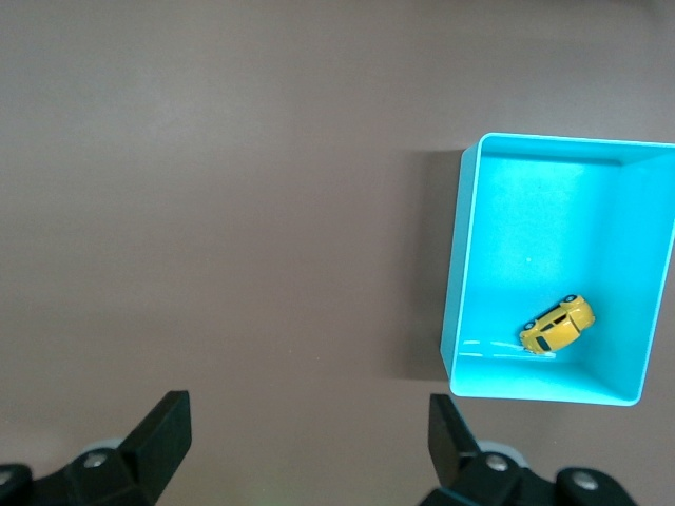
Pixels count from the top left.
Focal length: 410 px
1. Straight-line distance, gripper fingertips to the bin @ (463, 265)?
~0.369 m
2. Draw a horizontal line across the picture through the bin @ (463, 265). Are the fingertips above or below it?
below
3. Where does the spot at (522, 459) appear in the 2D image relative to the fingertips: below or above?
below
